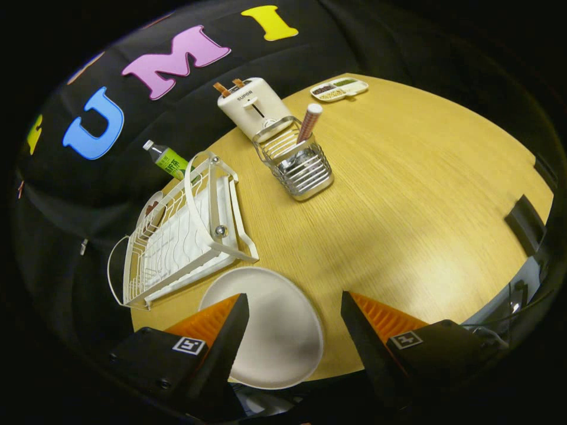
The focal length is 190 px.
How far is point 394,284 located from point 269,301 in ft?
0.500

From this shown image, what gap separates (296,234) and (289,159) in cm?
11.8

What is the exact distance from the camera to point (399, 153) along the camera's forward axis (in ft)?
0.811

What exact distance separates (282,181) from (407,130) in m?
0.249

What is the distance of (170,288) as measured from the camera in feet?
1.069

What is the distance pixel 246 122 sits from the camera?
389 mm

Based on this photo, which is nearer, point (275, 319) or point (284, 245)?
point (275, 319)

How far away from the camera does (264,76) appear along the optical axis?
56.9 centimetres

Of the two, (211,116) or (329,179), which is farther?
(211,116)

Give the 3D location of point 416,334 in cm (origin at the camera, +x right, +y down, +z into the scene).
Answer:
(6.2, 6.5, 5.6)

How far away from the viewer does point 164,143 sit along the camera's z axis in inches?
24.49

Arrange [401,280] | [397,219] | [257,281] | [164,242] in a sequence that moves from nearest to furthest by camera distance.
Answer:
[401,280], [397,219], [257,281], [164,242]

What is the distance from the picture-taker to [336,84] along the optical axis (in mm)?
444

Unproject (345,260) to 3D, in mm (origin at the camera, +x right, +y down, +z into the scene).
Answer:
(73, 64, 213)

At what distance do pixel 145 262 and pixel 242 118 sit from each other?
53.0cm

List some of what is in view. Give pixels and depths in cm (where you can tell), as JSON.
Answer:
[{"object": "wooden table", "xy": [413, 206], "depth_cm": 19.8}, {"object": "white plate", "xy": [271, 330], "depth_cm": 20.0}, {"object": "green bottle", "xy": [166, 159], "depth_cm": 43.5}, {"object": "white wire dish rack", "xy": [183, 236]}, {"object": "cream toaster", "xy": [253, 108], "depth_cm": 36.2}, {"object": "metal wire basket", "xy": [298, 162]}]

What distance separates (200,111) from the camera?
0.587 meters

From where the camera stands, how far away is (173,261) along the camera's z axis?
0.384 meters
